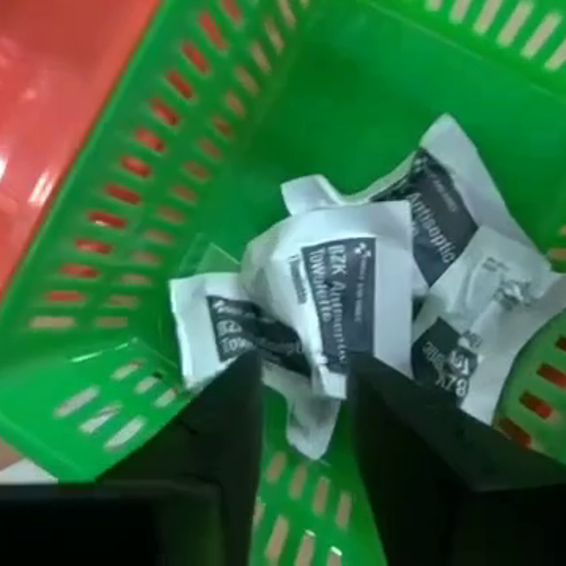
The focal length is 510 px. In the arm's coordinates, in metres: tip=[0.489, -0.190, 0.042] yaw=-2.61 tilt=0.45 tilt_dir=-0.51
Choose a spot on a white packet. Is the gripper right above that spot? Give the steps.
White packet: pixel (324, 299)
Where the gripper would land: (320, 362)
Offset right in the image ≈ 0.001 m
Offset up in the image ≈ 0.014 m
Image right, in the arm's axes = (cos(yaw), sin(yaw)) = (cos(-2.61), sin(-2.61)) = (-0.862, -0.507)
Image up, in the arm's axes = (-sin(yaw), cos(yaw)) = (0.507, -0.862)
Move = offset right × image right + offset up × image up = 0.001 × (-0.862, -0.507) + 0.014 × (0.507, -0.862) = (0.006, -0.013) m
Goal = tip + move = (0.489, -0.190) + (0.006, -0.013) = (0.495, -0.203) m
Length of the move = √(0.006² + (-0.013)²) = 0.014 m
Lined up (within 0.02 m)? 0.014 < 0.02, so yes
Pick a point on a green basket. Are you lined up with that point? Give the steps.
Green basket: pixel (505, 95)
Where the gripper would land: (320, 362)
Offset right in the image ≈ 0.047 m
Offset up in the image ≈ 0.071 m
Image right, in the arm's axes = (cos(yaw), sin(yaw)) = (cos(-2.61), sin(-2.61)) = (-0.862, -0.507)
Image up, in the arm's axes = (-sin(yaw), cos(yaw)) = (0.507, -0.862)
Move = offset right × image right + offset up × image up = 0.047 × (-0.862, -0.507) + 0.071 × (0.507, -0.862) = (-0.005, -0.085) m
Goal = tip + move = (0.489, -0.190) + (-0.005, -0.085) = (0.484, -0.275) m
Length of the move = √((-0.005)² + (-0.085)²) = 0.085 m
Lined up (within 0.02 m)? 0.085 ≥ 0.02, so no
